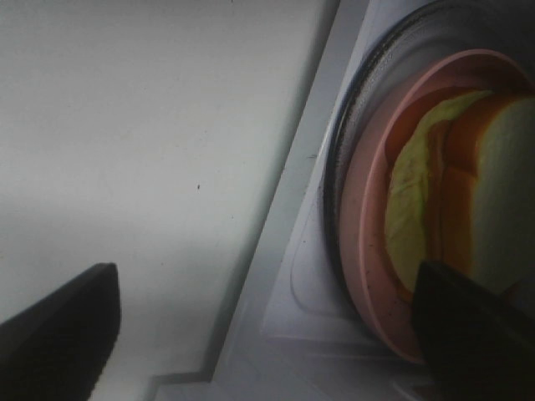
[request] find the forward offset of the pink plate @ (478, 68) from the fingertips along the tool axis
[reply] Around 7.5 in to go.
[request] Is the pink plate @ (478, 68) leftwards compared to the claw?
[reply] No
